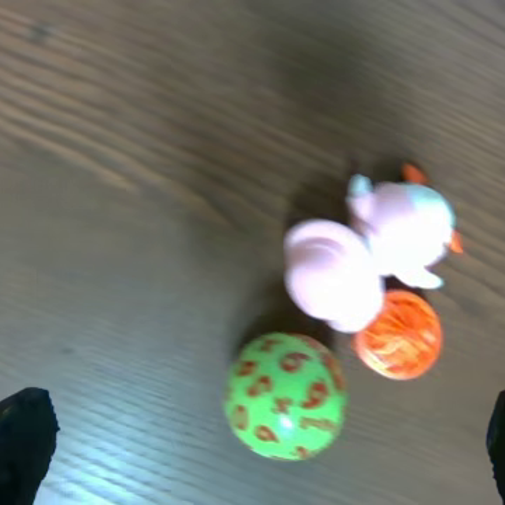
Where would you grab the pink toy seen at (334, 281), its right or left side, to pull it out toward the nearest side edge of the image? Answer: right
Is it true that the orange lattice ball is anywhere but the right half of the image? Answer: no
